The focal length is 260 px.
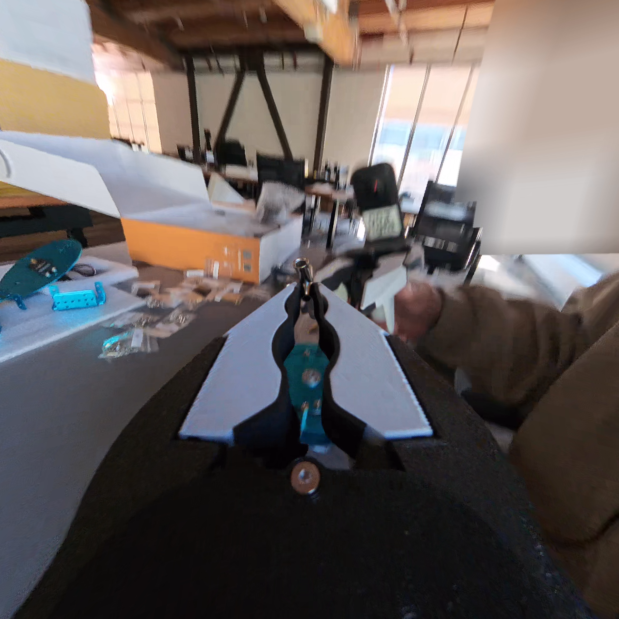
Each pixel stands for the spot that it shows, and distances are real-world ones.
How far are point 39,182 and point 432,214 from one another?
221.5cm

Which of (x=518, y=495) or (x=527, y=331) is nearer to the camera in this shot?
(x=518, y=495)

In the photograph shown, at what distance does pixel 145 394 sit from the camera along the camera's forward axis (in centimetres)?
25.7

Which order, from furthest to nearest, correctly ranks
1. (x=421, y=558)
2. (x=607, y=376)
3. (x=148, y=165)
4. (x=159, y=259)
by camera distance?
(x=148, y=165)
(x=159, y=259)
(x=607, y=376)
(x=421, y=558)

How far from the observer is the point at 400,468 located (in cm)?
5.9

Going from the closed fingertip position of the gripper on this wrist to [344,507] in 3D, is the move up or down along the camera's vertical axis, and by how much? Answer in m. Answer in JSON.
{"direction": "down", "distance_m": 0.051}

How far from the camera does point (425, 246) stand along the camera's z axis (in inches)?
85.91

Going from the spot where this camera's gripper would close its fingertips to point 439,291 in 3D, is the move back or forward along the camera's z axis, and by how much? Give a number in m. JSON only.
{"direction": "forward", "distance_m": 0.173}

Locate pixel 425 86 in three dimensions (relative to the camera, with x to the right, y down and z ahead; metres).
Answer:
(2.210, -4.244, 4.951)

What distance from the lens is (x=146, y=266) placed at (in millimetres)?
524

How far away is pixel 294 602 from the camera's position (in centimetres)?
3.8

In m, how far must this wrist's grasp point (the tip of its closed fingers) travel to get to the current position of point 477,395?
0.43

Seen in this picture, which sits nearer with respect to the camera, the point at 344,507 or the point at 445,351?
the point at 344,507

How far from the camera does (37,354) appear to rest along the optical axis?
287 mm

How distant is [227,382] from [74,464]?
0.22 metres

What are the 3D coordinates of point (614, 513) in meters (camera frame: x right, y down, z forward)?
(0.210, 0.141, 0.179)

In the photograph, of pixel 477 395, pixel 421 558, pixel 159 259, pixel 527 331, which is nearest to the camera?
pixel 421 558

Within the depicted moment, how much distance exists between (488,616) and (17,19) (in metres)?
1.44

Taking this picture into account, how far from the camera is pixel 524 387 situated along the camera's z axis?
0.32m

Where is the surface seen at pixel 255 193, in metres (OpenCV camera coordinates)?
(-0.751, -1.602, 3.589)

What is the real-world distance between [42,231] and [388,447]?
1450mm

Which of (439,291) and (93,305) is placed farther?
(93,305)

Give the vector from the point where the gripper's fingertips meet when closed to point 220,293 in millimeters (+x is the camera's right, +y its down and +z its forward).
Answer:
(-157, -14, 302)

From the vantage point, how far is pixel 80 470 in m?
0.19

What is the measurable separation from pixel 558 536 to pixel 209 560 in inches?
12.19

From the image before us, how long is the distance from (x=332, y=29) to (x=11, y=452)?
6.05 m

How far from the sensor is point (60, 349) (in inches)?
11.67
